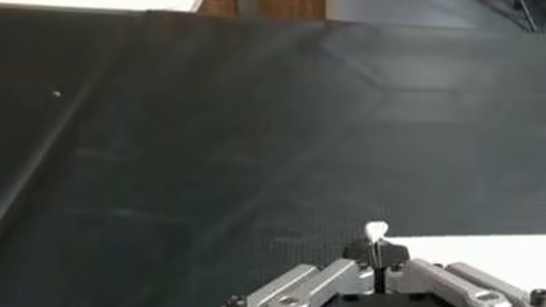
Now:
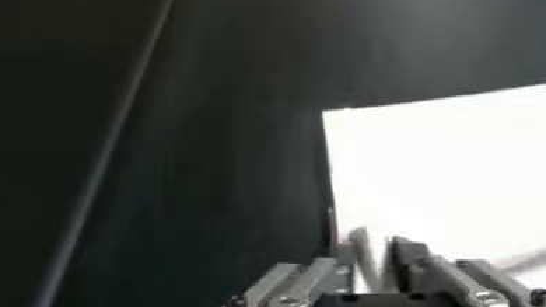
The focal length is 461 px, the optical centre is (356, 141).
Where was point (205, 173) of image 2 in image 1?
out of view
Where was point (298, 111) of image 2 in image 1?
out of view
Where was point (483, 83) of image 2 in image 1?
out of view
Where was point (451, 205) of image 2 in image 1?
out of view
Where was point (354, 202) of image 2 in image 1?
out of view
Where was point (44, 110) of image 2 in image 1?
out of view
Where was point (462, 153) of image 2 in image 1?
out of view
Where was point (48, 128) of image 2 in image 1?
out of view
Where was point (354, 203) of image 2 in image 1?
out of view
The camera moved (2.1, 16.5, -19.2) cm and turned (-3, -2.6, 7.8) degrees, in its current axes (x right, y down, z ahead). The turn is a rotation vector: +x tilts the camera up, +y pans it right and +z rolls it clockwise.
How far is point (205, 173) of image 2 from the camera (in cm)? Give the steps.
Same point in image 1: out of view, so can't triangulate
Depth by eye ≈ 28.8 cm
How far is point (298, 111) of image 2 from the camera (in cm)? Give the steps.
Same point in image 1: out of view, so can't triangulate
Depth by eye ≈ 32.2 cm
